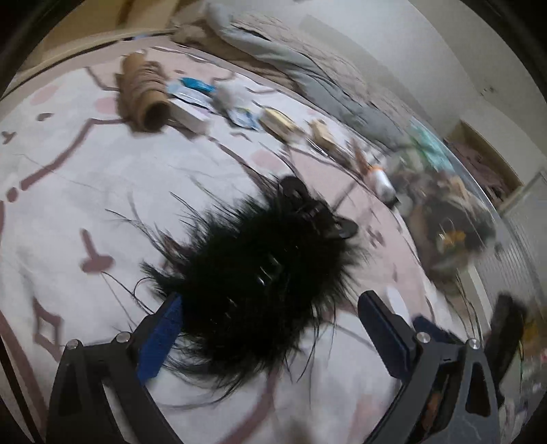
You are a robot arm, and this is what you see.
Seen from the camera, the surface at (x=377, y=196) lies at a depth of 384 mm.
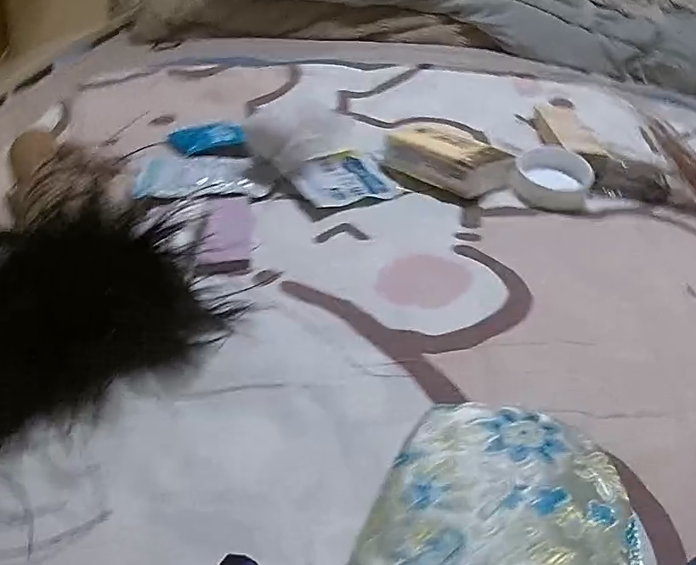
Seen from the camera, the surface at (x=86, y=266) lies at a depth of 187 mm.
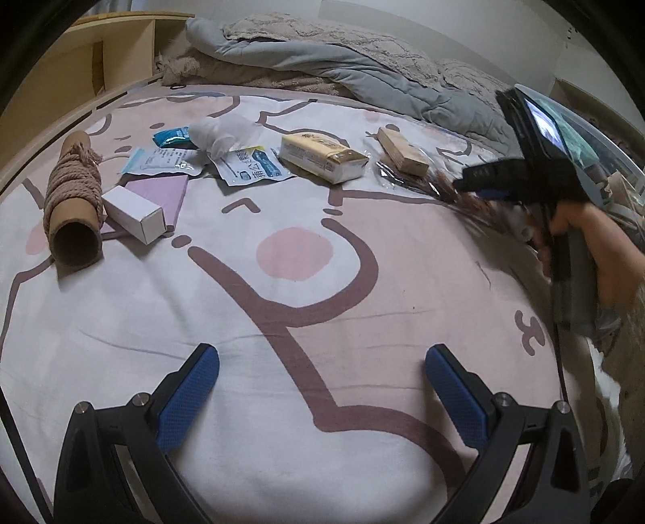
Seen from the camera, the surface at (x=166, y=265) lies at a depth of 124 mm.
